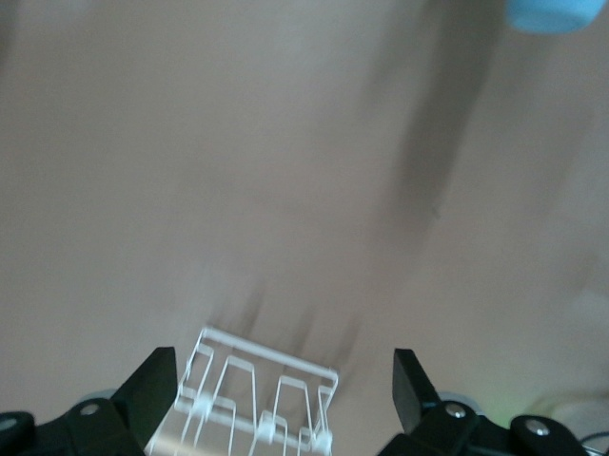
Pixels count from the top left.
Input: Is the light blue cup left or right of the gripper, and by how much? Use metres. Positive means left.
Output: -0.163
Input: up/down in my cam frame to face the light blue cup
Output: up
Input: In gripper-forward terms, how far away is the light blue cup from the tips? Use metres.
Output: 0.104
